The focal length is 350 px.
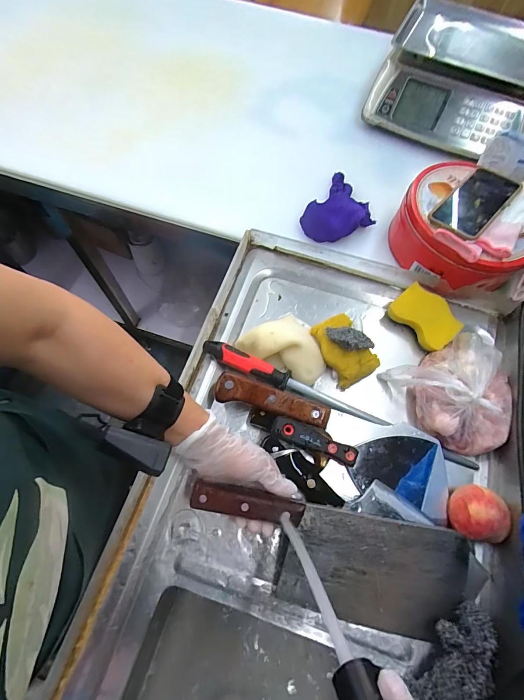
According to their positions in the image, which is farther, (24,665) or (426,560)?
(426,560)

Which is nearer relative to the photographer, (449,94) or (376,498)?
(376,498)

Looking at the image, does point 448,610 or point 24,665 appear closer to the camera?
point 24,665

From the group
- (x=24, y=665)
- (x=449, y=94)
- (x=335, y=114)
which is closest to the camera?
(x=24, y=665)

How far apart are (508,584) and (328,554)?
0.743 ft

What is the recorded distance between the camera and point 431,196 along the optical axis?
572 mm

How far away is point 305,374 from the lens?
52.3 centimetres

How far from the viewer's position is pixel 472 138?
0.706 metres

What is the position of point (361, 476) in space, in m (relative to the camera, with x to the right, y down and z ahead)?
(0.132, 0.167, 0.460)

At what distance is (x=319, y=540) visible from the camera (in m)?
0.422

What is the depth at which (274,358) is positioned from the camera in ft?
1.799

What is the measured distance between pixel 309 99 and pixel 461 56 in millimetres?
313

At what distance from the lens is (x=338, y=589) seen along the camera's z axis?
420mm

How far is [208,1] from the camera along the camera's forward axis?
103.7 cm

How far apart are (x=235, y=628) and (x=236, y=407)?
14.46 inches

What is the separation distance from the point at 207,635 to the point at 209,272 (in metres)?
1.058

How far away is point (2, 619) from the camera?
0.600ft

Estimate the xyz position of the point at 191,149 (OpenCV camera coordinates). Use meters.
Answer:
(-0.203, -0.573, 0.990)

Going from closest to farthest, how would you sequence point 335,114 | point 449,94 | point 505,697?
1. point 505,697
2. point 449,94
3. point 335,114

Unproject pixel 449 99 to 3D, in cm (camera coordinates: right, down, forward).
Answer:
(37.5, -50.3, 69.4)

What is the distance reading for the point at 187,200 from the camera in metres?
1.195

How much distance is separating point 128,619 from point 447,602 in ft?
1.273

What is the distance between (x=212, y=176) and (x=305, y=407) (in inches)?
33.56
